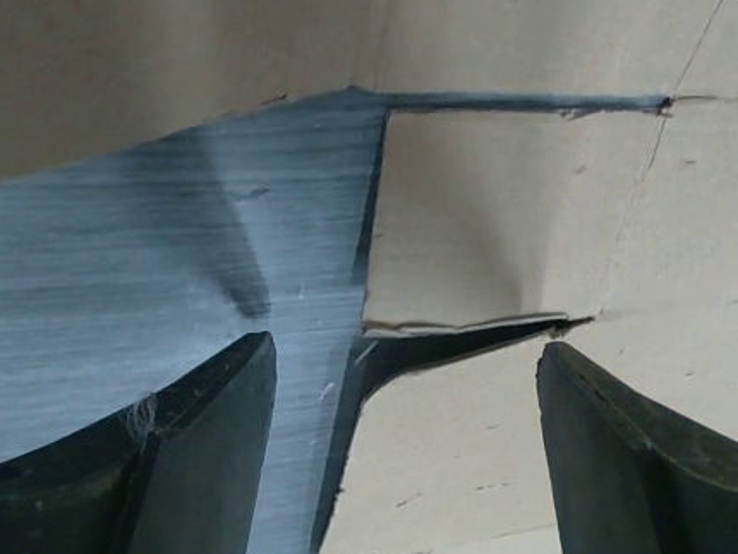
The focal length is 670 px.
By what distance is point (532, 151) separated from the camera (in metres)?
0.130

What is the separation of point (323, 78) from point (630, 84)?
2.34 inches

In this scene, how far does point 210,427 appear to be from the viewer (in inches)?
4.13

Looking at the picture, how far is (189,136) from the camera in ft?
0.370

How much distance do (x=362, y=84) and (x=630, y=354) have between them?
13.7cm

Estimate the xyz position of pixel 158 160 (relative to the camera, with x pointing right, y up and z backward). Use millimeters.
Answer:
(-35, 20, -115)

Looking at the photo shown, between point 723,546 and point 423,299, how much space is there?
10.5cm

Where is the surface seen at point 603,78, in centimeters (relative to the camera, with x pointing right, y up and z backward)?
(4.4, 3.7, -12.2)

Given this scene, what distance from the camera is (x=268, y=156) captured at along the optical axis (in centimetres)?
11.9

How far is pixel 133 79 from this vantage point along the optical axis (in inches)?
3.61

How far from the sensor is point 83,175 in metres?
0.114

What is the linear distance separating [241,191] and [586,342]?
115 mm

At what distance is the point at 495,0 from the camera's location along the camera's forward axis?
105mm

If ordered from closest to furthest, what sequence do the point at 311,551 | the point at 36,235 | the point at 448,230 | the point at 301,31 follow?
the point at 301,31, the point at 36,235, the point at 448,230, the point at 311,551

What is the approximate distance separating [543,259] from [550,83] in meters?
0.051

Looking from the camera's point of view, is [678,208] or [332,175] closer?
[332,175]

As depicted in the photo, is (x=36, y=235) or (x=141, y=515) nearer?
(x=141, y=515)

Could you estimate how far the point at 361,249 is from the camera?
143 millimetres

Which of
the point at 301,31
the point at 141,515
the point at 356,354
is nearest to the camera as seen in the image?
the point at 141,515

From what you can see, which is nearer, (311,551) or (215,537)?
(215,537)

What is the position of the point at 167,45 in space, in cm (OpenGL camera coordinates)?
(-2.7, 3.1, -9.2)

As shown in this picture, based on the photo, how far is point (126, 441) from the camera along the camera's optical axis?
89 mm

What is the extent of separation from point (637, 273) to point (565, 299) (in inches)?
0.80
